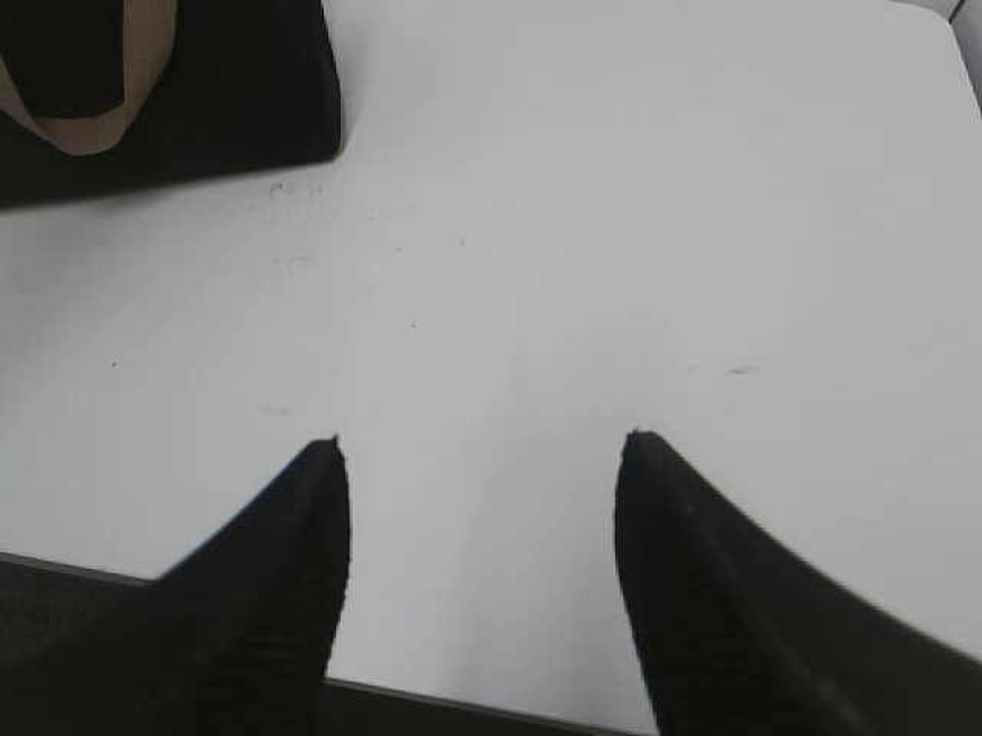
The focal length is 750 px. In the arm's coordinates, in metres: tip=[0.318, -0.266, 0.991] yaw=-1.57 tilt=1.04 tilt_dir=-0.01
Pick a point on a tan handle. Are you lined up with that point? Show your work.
Tan handle: at (100, 134)
Where the gripper would land if it went straight down: (464, 722)
Offset right in the picture ≈ -0.196 m
Offset up in the picture ≈ 0.276 m
Picture right, in the arm's axes = (cos(yaw), sin(yaw)) = (cos(-1.57), sin(-1.57)) = (0.001, -1.000)
Picture up, in the arm's axes = (-sin(yaw), cos(yaw)) = (1.000, 0.001)
Move = offset right · picture right + offset up · picture up = -0.196 · (0.001, -1.000) + 0.276 · (1.000, 0.001) = (0.276, 0.196) m
New position = tip + move = (0.318, -0.266) + (0.276, 0.196) = (0.594, -0.070) m
Length of the move = √(0.276² + 0.196²) = 0.339 m
Lined up (within 0.02 m)? 0.339 ≥ 0.02, so no
